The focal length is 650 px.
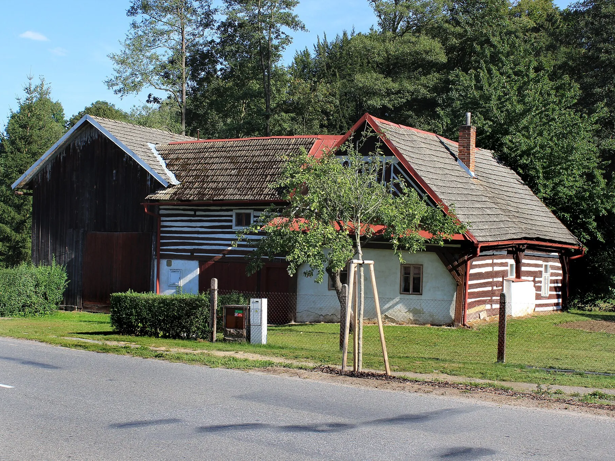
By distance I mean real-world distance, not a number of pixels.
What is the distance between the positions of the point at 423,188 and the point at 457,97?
56.7ft

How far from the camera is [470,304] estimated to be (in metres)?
22.1

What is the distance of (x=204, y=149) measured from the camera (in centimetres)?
2820

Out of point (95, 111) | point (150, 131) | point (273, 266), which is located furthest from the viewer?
point (95, 111)

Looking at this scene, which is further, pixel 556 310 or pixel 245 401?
pixel 556 310

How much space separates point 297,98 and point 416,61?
9.10m

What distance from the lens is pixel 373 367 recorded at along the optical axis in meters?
13.2

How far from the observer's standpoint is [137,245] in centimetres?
2719

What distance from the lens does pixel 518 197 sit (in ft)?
91.8

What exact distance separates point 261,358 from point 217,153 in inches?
585

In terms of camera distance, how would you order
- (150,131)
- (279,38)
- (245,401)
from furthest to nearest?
(279,38) → (150,131) → (245,401)

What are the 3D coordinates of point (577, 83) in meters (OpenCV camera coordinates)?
(14.88, -8.09, 36.13)

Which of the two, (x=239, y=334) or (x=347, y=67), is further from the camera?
(x=347, y=67)

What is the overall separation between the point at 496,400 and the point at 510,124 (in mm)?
24431

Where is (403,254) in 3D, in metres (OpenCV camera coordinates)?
(3.31, 0.84, 22.46)

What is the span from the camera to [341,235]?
16.9 meters

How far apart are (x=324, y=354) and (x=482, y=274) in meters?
9.84

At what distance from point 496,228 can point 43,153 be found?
35843mm

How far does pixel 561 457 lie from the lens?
7277 millimetres

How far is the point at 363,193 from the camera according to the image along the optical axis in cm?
1647

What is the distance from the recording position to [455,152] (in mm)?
27914

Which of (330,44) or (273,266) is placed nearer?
(273,266)

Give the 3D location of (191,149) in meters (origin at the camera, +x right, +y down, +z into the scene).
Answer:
(-5.06, -3.56, 28.46)
